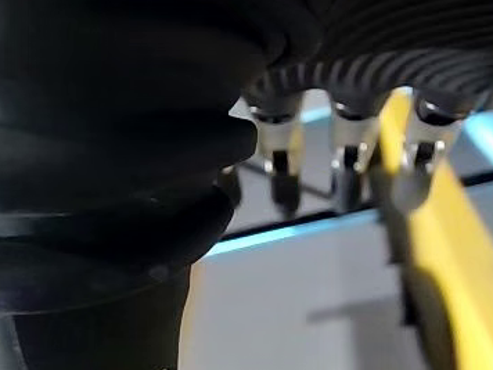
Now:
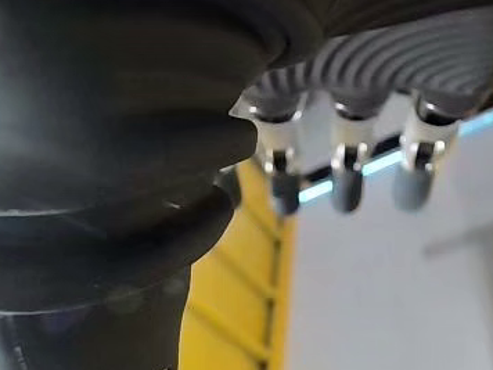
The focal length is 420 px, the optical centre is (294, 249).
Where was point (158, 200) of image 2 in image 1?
on the gripper
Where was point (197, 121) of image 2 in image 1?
on the gripper
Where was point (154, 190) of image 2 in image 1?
on the gripper
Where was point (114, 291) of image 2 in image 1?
on the gripper
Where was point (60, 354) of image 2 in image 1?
on the gripper
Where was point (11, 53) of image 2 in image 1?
on the gripper
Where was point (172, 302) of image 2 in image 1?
on the gripper
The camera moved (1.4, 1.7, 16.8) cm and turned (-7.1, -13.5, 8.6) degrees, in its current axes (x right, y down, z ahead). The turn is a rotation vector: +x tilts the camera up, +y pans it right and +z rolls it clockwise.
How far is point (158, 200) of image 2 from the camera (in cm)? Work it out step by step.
Match in image 1: it moves with the camera, so can't triangulate
Estimated depth ≈ 6.3 cm
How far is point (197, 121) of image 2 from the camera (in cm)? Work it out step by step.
Match in image 1: it moves with the camera, so can't triangulate
Estimated depth ≈ 6.1 cm
